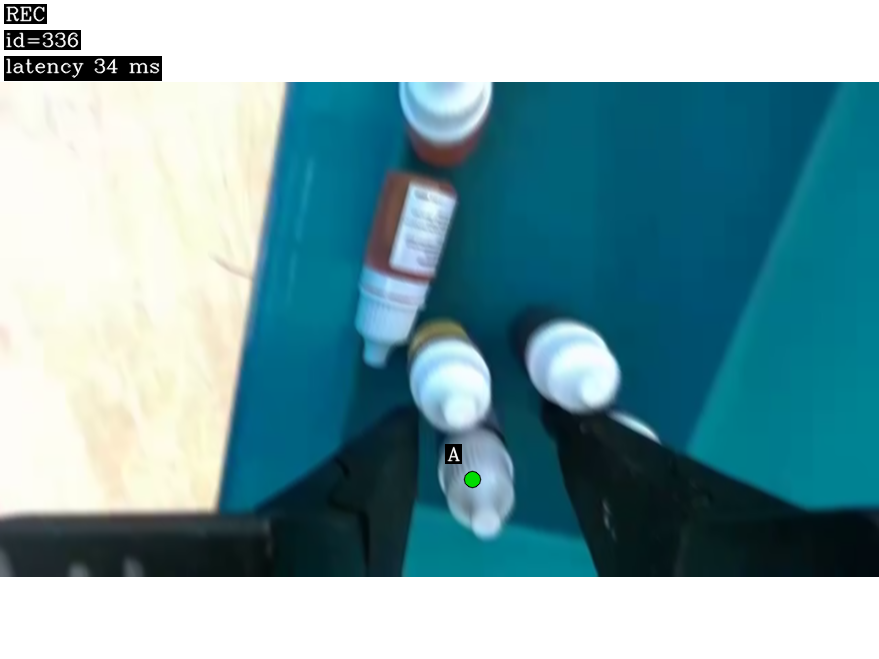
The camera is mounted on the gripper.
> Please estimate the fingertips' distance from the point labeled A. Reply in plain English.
From the end effector fingertips to the point labeled A it is 2.4 centimeters.
